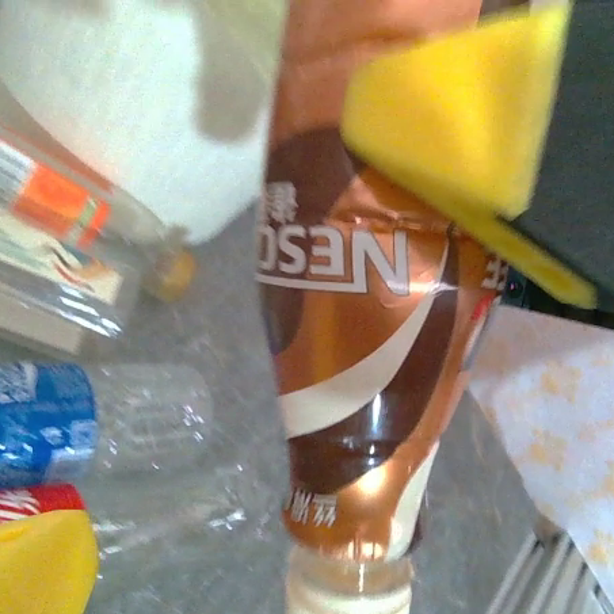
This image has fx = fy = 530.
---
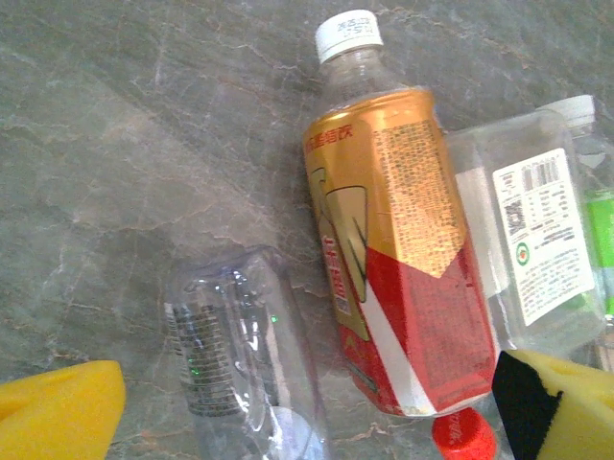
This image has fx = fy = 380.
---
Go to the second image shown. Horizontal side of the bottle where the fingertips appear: left
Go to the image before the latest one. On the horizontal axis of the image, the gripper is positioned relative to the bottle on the right.
